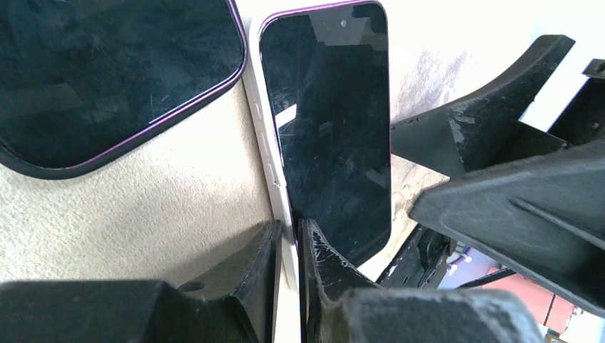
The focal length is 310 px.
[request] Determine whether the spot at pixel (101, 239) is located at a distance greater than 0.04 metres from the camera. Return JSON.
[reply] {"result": true}
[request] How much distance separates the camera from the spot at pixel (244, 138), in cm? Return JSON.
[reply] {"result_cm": 12.8}
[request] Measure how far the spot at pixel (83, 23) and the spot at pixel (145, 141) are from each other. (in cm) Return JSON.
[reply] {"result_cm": 3.2}
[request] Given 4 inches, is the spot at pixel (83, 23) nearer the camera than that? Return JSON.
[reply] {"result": true}
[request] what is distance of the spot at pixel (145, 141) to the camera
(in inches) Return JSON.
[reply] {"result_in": 3.5}
